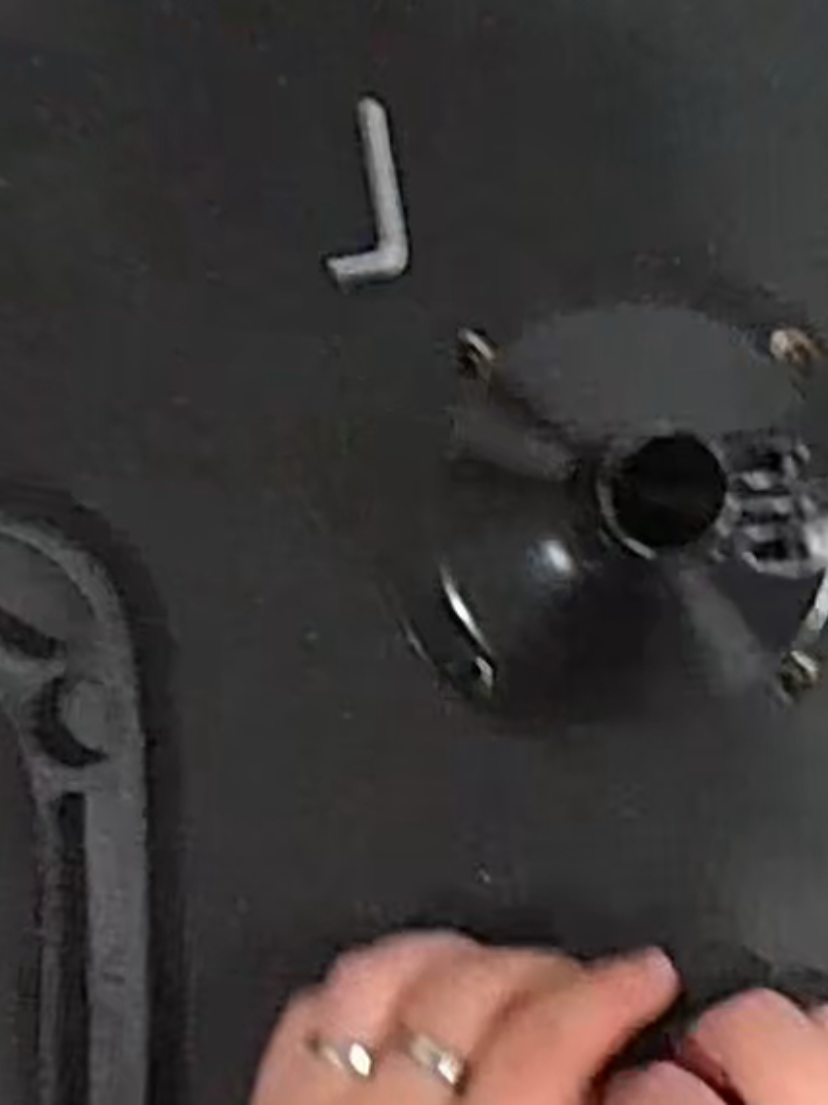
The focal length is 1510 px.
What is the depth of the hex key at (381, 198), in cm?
38.3
